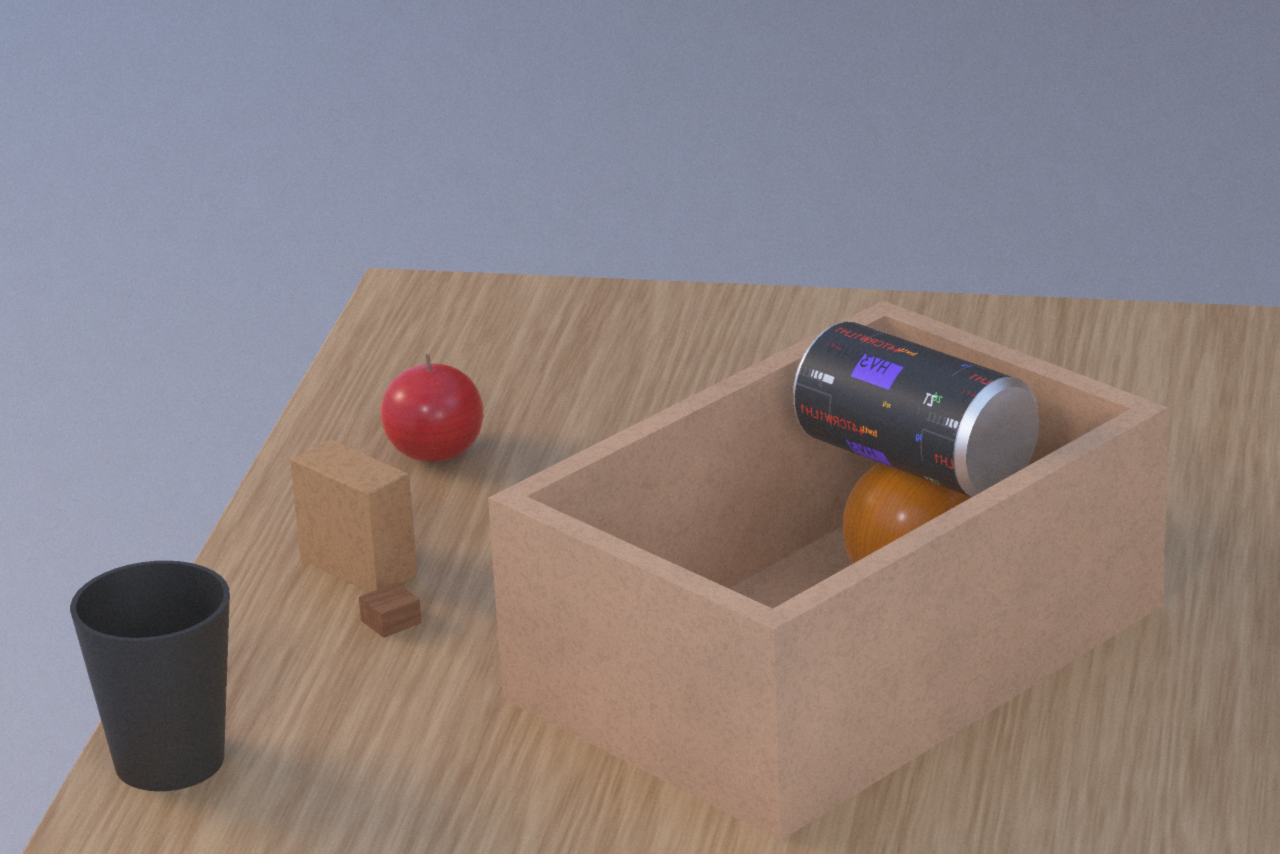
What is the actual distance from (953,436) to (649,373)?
40.1cm

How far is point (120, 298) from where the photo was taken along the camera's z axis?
3.95 metres

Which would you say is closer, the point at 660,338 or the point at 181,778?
the point at 181,778

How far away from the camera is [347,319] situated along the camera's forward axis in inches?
94.20

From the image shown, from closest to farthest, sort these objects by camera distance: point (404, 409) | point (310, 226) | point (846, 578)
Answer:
point (846, 578)
point (404, 409)
point (310, 226)

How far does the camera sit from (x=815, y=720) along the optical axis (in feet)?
6.04

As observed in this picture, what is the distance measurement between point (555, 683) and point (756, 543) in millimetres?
181

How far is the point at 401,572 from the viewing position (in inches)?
82.22

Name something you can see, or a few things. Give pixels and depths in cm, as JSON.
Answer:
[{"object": "box", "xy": [354, 516], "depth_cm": 206.7}, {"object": "cup", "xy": [158, 669], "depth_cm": 187.2}]

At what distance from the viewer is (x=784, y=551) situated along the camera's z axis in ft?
6.86

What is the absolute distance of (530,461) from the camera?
7.259 feet

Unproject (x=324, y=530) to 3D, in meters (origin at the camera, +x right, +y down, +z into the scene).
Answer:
(-0.175, 0.057, 2.093)

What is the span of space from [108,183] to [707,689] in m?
2.48

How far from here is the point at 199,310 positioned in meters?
3.91

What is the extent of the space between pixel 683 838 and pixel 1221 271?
2139mm

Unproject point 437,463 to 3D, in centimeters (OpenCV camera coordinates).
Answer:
(-11.9, 2.1, 221.6)

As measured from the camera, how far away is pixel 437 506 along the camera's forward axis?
216.9 centimetres

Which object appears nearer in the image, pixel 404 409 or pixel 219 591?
pixel 219 591
